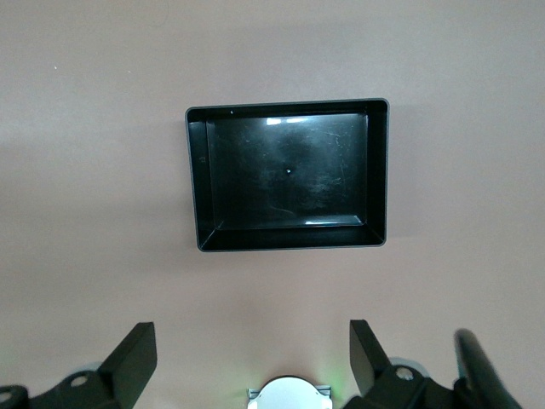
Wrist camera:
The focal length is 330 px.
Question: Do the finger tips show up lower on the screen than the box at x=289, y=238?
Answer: yes

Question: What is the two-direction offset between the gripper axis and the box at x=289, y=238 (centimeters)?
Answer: 4.3 cm to the right, 5.0 cm down

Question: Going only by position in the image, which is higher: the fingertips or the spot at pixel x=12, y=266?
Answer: the spot at pixel x=12, y=266

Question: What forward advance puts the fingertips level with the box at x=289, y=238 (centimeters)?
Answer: 43.7 cm

